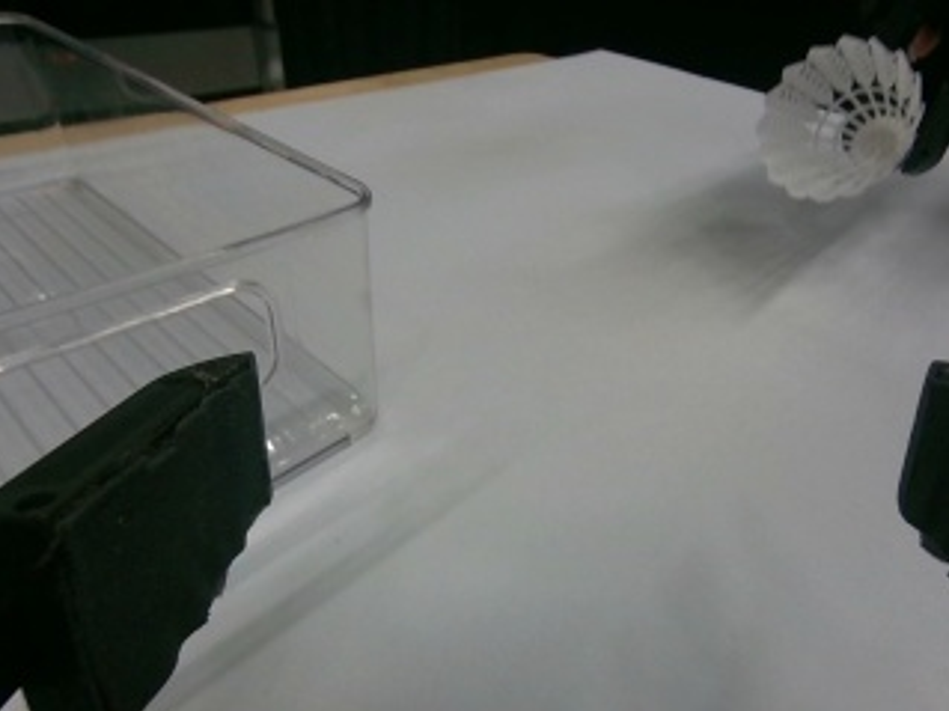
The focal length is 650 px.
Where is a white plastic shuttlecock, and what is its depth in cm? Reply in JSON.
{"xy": [840, 117], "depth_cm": 27.1}
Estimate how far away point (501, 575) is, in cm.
17.0
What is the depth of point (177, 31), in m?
1.556
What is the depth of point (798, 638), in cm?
16.3
